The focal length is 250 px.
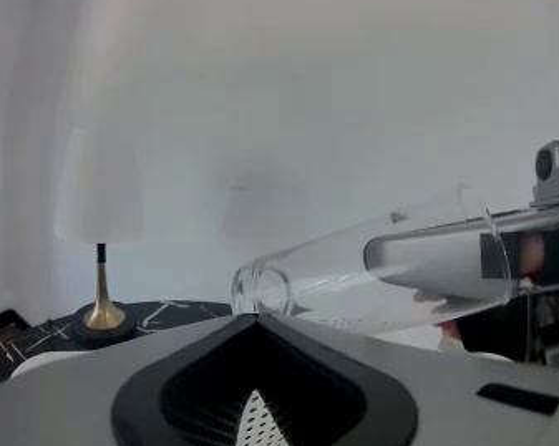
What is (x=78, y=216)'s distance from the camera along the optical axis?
30.6 cm

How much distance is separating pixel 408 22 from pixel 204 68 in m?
0.510

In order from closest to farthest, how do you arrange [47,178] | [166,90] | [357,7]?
[357,7] → [166,90] → [47,178]

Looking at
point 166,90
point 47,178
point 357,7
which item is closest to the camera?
point 357,7

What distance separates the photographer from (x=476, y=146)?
46.8cm

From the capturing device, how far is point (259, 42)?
1.665 feet

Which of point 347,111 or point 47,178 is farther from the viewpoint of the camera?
point 47,178

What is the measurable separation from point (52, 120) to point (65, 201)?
29.66 inches

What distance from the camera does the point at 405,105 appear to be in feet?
1.579

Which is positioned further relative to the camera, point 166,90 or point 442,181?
point 166,90

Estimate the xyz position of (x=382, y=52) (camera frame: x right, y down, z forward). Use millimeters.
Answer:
(238, -371, 464)

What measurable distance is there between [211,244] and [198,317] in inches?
7.18

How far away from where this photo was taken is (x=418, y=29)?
0.435 meters

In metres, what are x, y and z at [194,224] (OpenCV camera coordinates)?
(-0.219, 0.007, 0.627)

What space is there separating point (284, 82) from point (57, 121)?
0.866 meters

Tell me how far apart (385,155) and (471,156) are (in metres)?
0.200

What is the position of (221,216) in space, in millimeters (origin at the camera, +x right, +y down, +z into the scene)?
(-143, -15, 608)

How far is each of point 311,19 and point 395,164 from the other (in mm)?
393

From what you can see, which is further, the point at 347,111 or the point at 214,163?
the point at 214,163

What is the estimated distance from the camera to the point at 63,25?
0.605 meters

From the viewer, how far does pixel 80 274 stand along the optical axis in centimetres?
76.7

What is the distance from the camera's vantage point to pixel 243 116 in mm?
552

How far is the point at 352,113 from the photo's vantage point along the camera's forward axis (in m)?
0.506
